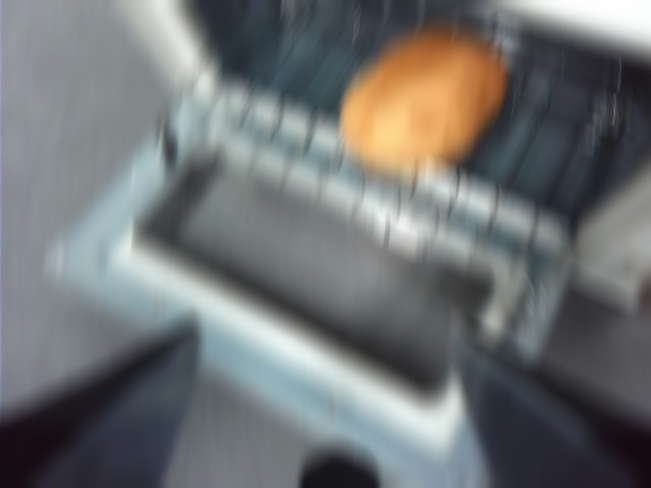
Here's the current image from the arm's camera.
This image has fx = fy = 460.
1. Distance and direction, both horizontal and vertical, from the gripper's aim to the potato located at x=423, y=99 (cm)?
4.3 cm to the right, 5.7 cm up
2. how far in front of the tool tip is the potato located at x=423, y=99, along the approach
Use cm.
11.2 cm
